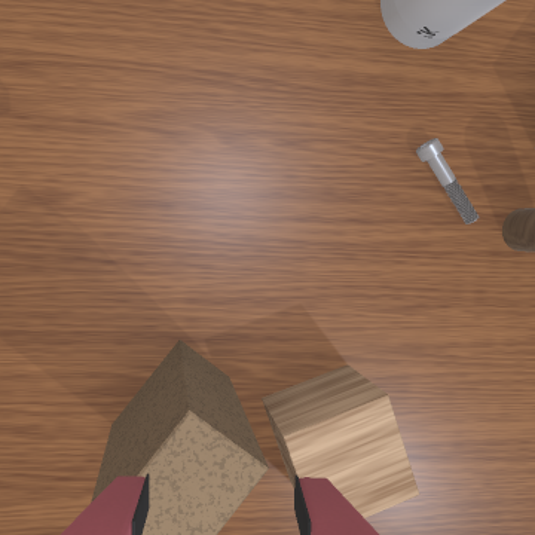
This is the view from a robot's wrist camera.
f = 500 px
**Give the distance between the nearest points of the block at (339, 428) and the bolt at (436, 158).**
4 inches.

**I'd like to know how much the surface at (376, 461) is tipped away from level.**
0 deg.

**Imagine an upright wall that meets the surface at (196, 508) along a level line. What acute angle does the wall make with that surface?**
90 deg.

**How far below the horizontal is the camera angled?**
77 deg.

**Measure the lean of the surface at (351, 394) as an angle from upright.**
0 deg.

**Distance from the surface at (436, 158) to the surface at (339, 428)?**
6 inches.

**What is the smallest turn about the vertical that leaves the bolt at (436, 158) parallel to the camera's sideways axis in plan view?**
55 deg.

